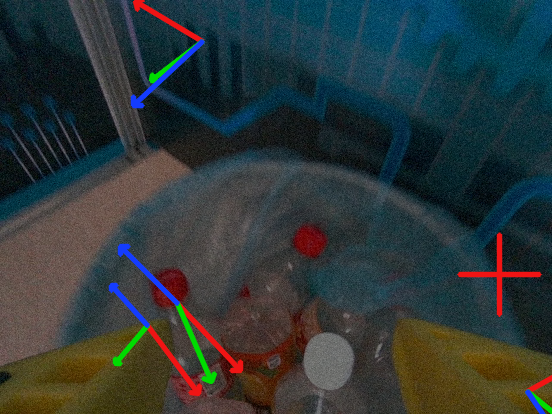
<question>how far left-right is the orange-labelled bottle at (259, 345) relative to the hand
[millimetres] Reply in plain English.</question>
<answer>Looks like 16 mm left.</answer>
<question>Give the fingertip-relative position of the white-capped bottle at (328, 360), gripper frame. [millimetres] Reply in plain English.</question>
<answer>31 mm right, 108 mm down and 81 mm forward to reach the white-capped bottle at (328, 360).</answer>
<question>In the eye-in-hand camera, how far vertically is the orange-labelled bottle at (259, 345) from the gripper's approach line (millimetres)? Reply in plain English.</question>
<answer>You need 140 mm down.</answer>
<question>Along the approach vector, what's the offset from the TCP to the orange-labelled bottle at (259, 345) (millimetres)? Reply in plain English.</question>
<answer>Around 123 mm to go.</answer>
